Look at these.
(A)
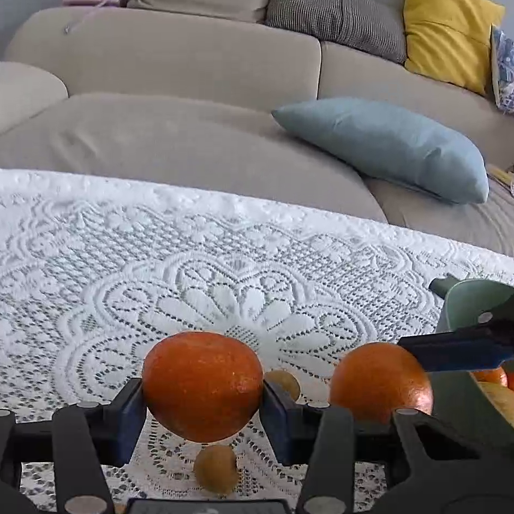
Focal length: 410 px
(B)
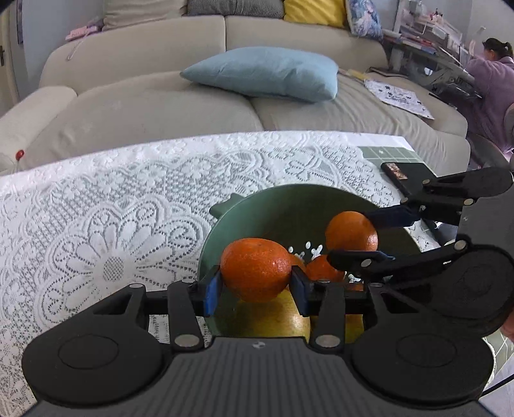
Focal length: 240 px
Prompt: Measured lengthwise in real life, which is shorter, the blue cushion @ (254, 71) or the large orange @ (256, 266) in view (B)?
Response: large orange

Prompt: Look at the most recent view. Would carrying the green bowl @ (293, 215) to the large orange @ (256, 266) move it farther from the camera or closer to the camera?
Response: closer

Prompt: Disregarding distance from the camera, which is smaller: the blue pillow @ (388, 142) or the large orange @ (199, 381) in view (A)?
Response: large orange

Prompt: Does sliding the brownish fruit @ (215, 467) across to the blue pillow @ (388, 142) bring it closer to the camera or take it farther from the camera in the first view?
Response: farther

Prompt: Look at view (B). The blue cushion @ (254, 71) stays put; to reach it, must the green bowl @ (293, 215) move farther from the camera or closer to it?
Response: farther

